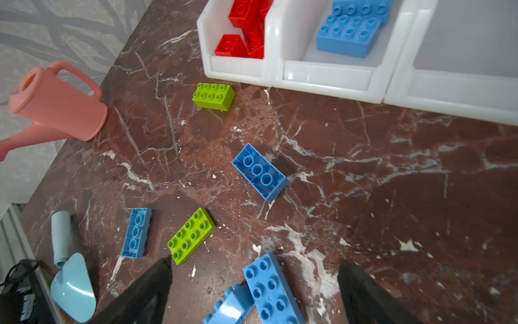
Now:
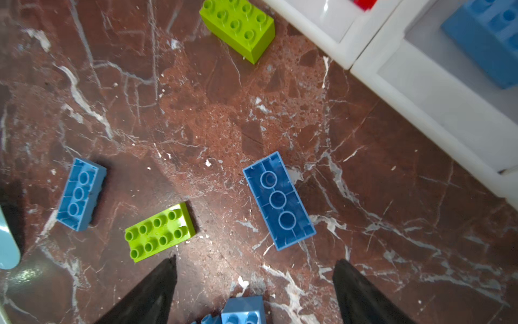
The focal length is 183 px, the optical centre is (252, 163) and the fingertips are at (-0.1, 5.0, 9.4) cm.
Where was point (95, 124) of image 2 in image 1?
[143, 186]
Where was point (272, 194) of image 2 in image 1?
[253, 168]
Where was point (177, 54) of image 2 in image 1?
[185, 126]
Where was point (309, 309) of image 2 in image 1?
[311, 246]
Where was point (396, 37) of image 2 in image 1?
[278, 60]
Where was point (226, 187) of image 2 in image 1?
[229, 185]
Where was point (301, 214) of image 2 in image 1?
[273, 171]
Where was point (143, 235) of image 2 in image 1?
[180, 239]
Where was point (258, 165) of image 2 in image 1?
[239, 155]
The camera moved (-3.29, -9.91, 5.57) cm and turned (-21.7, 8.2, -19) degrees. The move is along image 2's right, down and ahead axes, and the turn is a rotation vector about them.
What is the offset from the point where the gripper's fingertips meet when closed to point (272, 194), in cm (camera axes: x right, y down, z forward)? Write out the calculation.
Match in image 1: (253, 168)
Lens distortion: small
Corrected for the turn = (253, 168) rotated by (21.7, -8.2, 19) degrees = (236, 92)
Parallax in y = 92 − 194 = -102 px
Pixels from centre = 92 − 163 = -71 px
Depth = (focal length × move down − pixels from centre × move ahead) ÷ parallax = (183 × (-9.91) − (-71) × 5.57) ÷ (-102) = (-1813.53 − (-395.47)) ÷ (-102) = -1418.06 ÷ (-102) = 13.9 cm
Right of the camera = (x − centre x) × depth ÷ focal length = (272 − 252) × 13.9 ÷ 183 = 1.5 cm
Down from the camera = (y − centre y) × depth ÷ focal length = (194 − 163) × 13.9 ÷ 183 = 2.4 cm
Offset = (right, down, depth) − fingertips = (1.5, 2.4, 13.9) − (-0.1, 5.0, 9.4) = (1.6, -2.6, 4.5) cm
Between the fingers? no
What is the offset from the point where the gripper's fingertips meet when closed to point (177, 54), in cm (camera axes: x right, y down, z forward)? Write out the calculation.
Match in image 1: (185, 126)
Lens distortion: small
Corrected for the turn = (185, 126) rotated by (21.7, -8.2, 19) degrees = (170, 6)
Parallax in y = 6 − 54 = -48 px
Pixels from centre = 6 − 163 = -157 px
Depth = (focal length × move down − pixels from centre × move ahead) ÷ parallax = (183 × (-9.91) − (-157) × 5.57) ÷ (-48) = (-1813.53 − (-874.49)) ÷ (-48) = -939.04 ÷ (-48) = 19.6 cm
Right of the camera ≈ -7.9 cm
Down from the camera ≈ -11.0 cm
Offset = (right, down, depth) − fingertips = (-7.9, -11.0, 19.6) − (-0.1, 5.0, 9.4) = (-7.8, -16.0, 10.2) cm
Between the fingers? no
